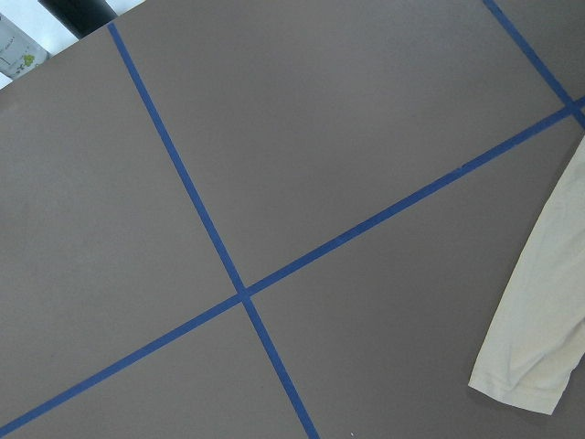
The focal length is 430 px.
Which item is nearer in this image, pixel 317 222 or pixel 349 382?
pixel 349 382

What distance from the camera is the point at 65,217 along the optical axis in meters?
0.51

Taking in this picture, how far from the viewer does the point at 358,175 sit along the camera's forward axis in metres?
0.47

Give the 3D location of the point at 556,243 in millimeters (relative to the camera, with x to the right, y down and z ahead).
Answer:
(260, 21, 420)

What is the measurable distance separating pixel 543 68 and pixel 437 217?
0.20 meters

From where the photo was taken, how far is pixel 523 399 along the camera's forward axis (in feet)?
1.30

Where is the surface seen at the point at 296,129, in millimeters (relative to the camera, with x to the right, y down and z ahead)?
(4, -106, 488)

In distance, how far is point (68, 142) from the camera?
530 mm

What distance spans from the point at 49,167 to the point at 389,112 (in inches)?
16.41

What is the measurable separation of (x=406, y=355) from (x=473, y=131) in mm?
247

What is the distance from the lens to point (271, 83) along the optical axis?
19.82 inches

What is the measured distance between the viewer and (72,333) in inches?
18.96

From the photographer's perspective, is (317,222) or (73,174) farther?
(73,174)

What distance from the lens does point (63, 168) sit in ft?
1.72

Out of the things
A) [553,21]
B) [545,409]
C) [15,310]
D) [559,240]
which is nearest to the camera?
[545,409]

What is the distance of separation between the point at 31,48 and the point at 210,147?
36.0 cm

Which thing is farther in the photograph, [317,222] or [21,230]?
[21,230]

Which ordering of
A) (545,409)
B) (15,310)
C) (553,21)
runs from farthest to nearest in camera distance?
1. (15,310)
2. (553,21)
3. (545,409)

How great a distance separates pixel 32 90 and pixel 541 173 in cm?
62.0

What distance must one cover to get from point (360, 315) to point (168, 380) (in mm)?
216

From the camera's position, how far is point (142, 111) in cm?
52.3

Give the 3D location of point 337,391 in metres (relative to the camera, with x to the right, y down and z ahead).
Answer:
(0.045, 0.171, 0.428)

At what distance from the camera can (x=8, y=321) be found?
1.628 feet
